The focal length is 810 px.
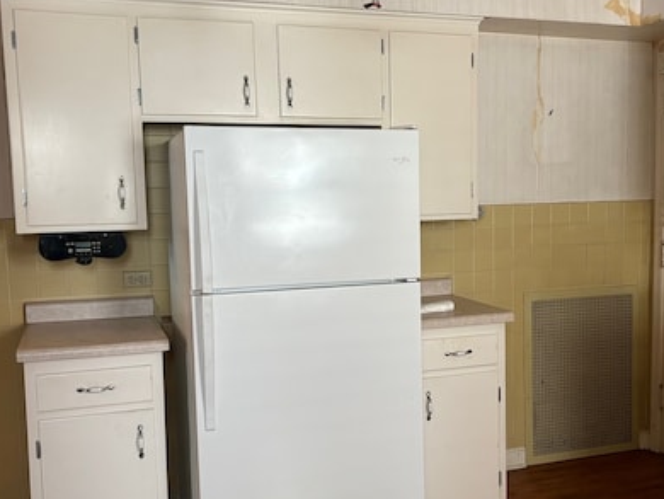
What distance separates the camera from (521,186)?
411 cm

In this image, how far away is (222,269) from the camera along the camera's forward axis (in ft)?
9.19

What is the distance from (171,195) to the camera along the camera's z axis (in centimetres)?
325

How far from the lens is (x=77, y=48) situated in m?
3.16

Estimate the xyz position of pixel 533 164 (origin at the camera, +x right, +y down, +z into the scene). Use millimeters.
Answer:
(1040, -439, 4123)

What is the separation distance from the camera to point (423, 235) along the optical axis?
13.0 feet

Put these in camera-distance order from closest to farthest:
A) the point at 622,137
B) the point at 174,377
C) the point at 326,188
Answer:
the point at 326,188
the point at 174,377
the point at 622,137

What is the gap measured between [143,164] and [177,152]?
358mm

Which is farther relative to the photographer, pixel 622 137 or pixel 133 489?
pixel 622 137

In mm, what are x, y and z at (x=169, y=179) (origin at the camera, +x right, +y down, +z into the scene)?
(-662, -285, 3407)

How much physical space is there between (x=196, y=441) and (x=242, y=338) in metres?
0.40

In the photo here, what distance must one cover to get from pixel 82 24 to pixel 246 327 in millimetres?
1322

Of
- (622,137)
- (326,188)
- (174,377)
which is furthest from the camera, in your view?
(622,137)

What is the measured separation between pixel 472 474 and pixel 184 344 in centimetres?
133

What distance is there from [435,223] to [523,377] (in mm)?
944

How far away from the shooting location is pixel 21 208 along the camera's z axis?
3.15 metres

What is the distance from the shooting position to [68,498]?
9.66 feet

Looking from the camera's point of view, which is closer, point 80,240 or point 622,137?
point 80,240

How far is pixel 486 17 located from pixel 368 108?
722 millimetres

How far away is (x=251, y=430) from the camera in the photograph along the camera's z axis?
2880 mm

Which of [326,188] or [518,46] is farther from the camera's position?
[518,46]

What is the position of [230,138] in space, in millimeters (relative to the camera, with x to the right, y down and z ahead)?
(-337, -371, 2782)

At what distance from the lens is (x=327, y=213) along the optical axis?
9.55ft
